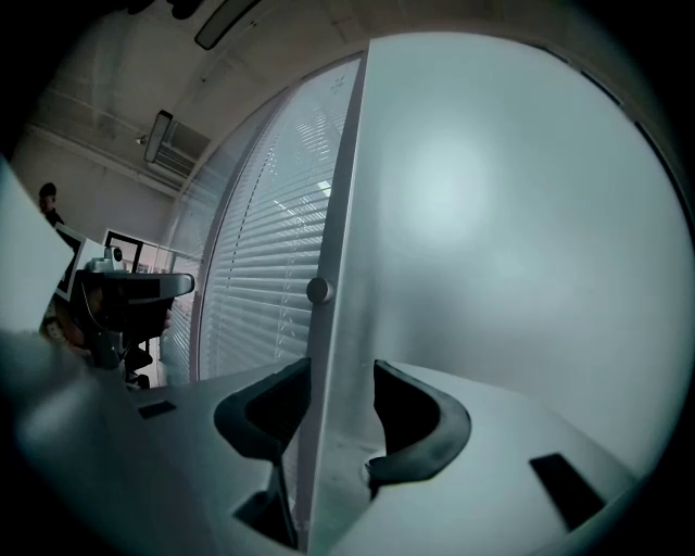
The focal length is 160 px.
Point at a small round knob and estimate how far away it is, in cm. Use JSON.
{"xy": [317, 290], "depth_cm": 18.8}
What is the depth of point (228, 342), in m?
0.30
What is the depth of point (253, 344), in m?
0.27
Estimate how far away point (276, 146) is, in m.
0.40
